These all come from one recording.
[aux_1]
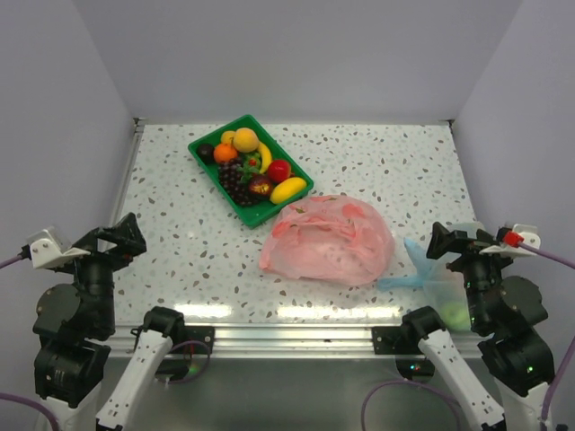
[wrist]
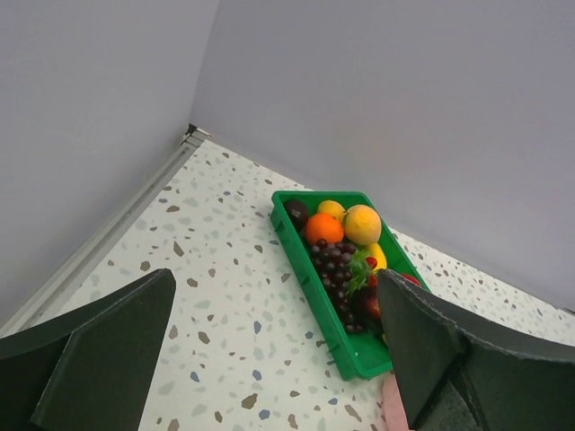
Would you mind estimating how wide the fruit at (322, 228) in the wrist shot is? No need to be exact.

72 millimetres

